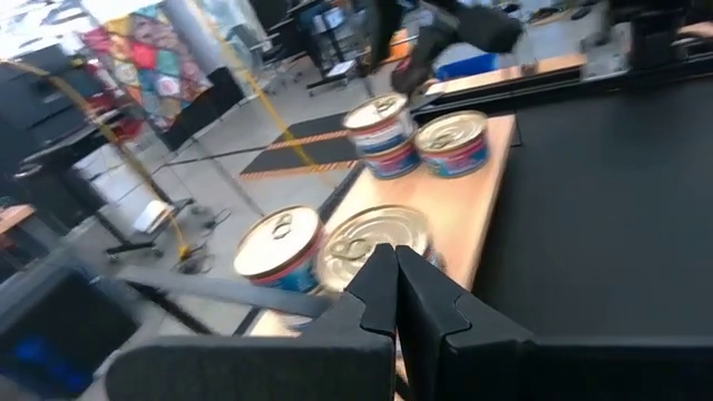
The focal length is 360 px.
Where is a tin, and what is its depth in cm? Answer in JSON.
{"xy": [451, 140], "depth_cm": 41.9}
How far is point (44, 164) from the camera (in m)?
2.32
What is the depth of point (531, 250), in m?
0.36
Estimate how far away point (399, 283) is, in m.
0.08
